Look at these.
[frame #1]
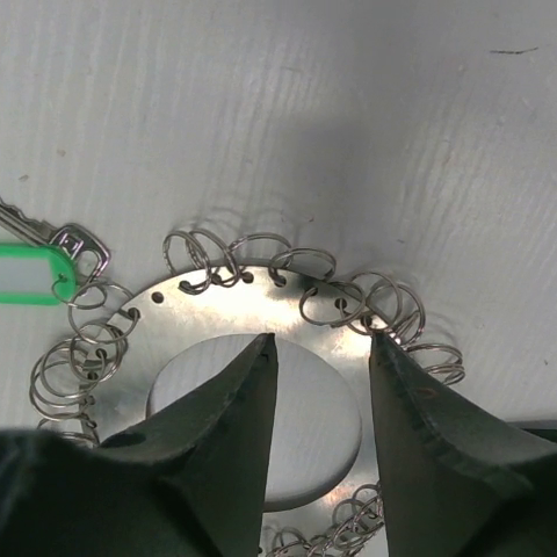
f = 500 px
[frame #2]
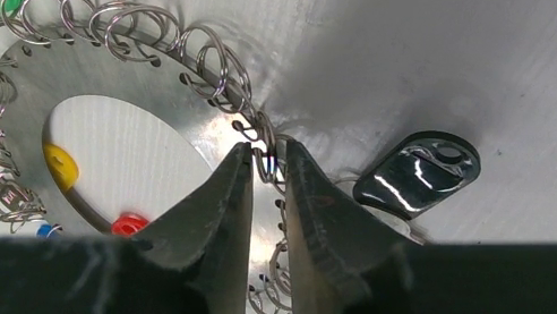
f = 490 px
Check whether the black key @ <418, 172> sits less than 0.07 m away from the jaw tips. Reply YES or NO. YES
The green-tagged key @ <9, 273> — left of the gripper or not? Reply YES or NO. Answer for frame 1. YES
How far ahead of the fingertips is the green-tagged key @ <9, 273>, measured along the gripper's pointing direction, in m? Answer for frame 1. 0.036
